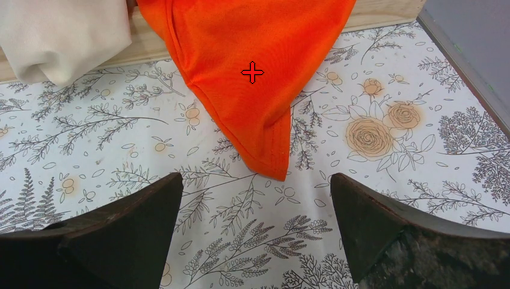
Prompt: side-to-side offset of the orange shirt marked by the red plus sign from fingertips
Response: 0.003 meters to the left

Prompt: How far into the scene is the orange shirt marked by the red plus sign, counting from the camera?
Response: approx. 0.229 meters

